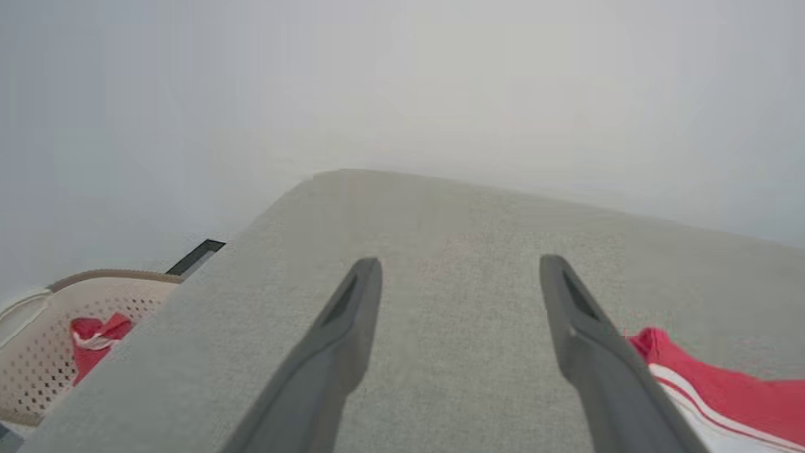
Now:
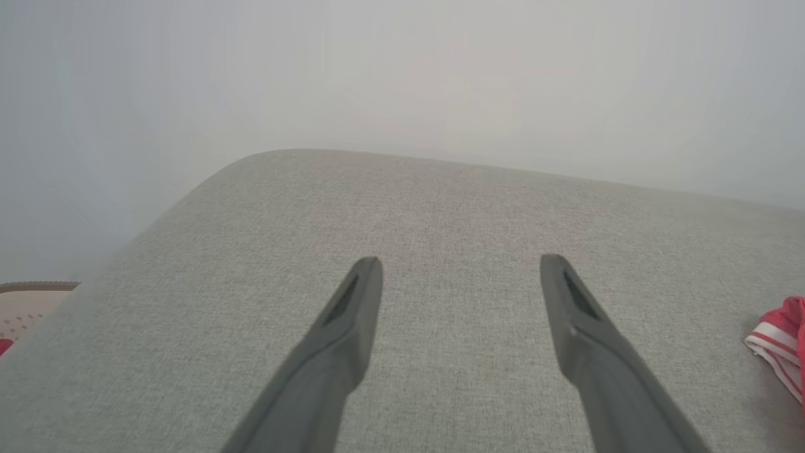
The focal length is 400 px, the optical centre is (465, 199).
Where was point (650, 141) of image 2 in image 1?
[699, 179]
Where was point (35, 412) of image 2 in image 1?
[155, 400]
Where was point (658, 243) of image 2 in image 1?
[699, 290]
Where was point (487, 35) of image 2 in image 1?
[543, 70]
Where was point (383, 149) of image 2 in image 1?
[437, 170]
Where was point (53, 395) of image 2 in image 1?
[170, 386]
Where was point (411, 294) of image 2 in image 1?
[465, 322]
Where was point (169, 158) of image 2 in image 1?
[243, 165]
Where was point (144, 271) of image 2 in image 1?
[238, 281]
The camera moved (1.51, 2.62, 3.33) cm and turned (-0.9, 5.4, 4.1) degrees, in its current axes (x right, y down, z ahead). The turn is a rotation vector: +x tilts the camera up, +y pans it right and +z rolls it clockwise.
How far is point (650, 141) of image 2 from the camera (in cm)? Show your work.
Same point in image 1: (699, 179)
Lens distortion: small
With the camera's turn undone = (699, 179) rotated by (0.9, -5.4, -4.1) degrees = (649, 159)
Disparity in y = 159 - 141 = 18 px
Pixels from centre = 159 - 199 = -40 px
Depth = (focal length × move down - pixels from centre × move ahead) / disparity = (400 × 2.62 - (-40) × 3.33) / 18 = (1048 - (-133.2)) / 18 = 1181.2 / 18 = 65.6 cm
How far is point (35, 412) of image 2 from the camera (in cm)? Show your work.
Same point in image 1: (155, 400)
Lens distortion: too large to triangulate
Depth by eye ≈ 19.1 cm
